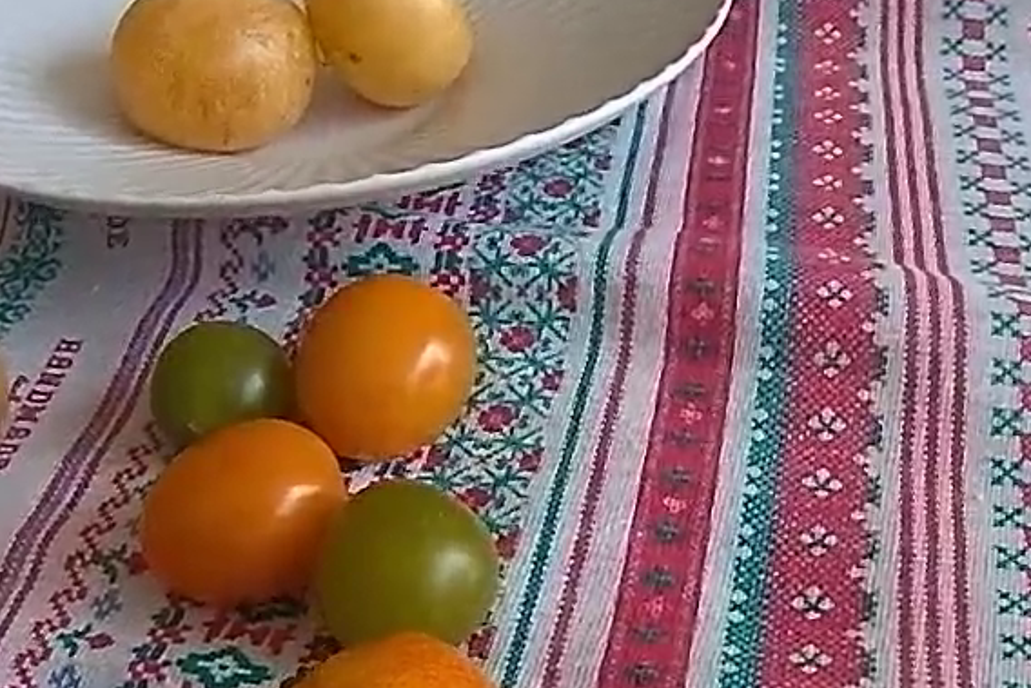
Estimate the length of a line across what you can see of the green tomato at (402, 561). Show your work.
True size ≈ 2.8 cm
Edge pixels: (318, 561), (498, 561)
Apparent size = 498 − 318 = 180 px
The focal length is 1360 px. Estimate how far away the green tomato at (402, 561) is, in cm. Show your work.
Distance = focal length × true size ÷ apparent size = 1360 × 2.8 ÷ 180 = 21.2 cm
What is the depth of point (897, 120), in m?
0.318
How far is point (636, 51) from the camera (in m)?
0.296
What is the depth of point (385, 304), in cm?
24.7
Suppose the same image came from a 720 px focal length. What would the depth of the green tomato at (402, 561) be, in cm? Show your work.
Distance = focal length × true size ÷ apparent size = 720 × 2.8 ÷ 180 = 11.2 cm
